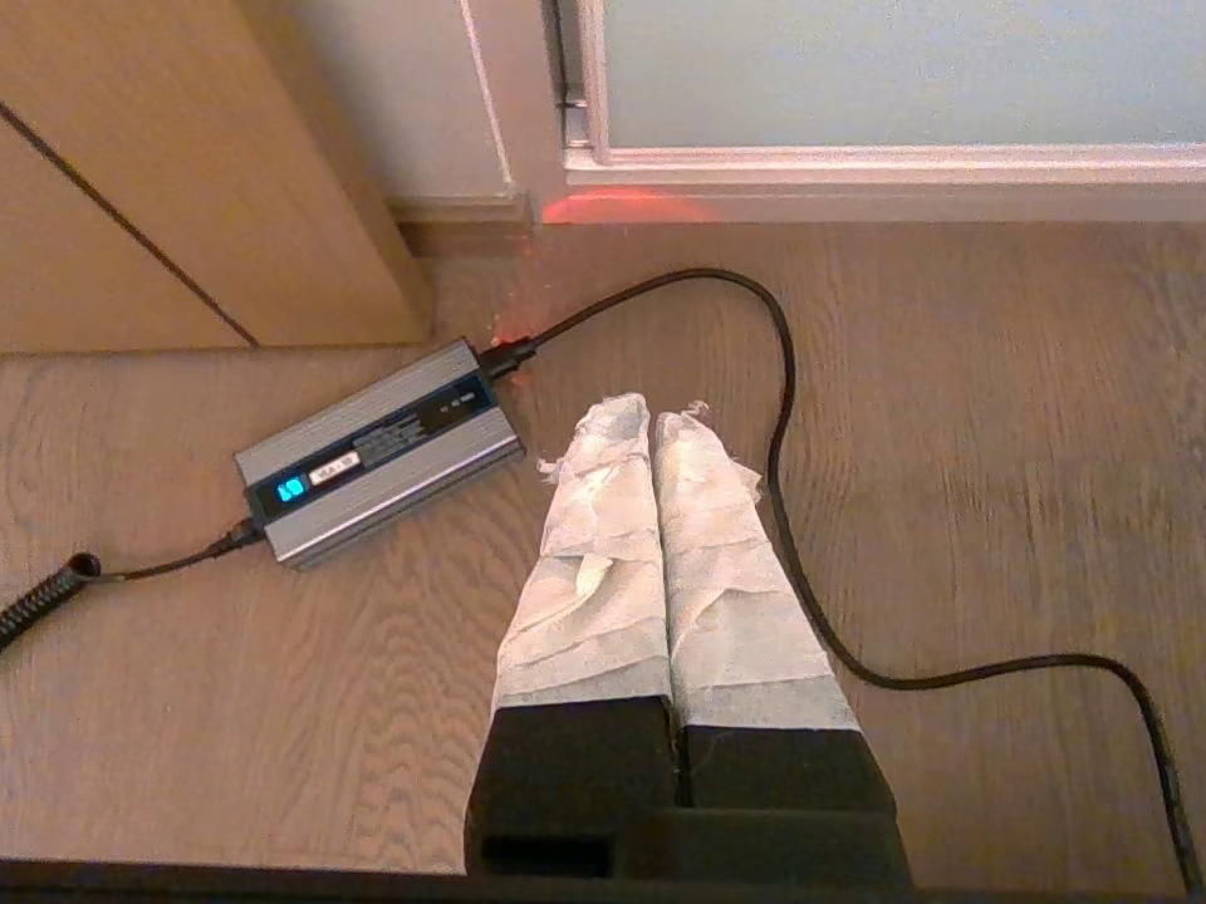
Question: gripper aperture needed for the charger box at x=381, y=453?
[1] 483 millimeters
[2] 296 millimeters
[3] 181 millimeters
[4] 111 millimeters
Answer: 4

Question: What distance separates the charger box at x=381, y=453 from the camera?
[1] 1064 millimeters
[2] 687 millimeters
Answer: 2

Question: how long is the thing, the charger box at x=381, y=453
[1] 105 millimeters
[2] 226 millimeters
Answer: 2

